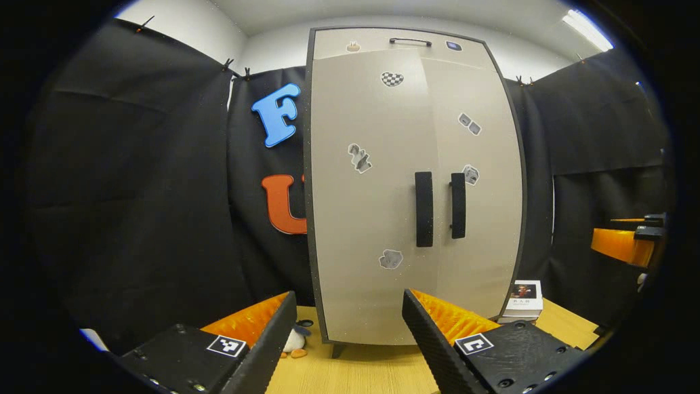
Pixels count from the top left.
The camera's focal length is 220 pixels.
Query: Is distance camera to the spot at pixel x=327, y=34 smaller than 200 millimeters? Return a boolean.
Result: False
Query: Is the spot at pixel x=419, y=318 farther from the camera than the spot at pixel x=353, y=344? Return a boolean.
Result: False
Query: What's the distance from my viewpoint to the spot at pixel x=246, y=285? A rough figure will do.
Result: Approximately 1003 millimeters
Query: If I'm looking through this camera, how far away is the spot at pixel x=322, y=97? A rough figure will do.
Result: Approximately 414 millimeters
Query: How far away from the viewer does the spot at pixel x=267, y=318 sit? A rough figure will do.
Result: Approximately 98 millimeters
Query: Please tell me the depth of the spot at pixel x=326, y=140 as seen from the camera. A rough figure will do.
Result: Approximately 415 millimeters
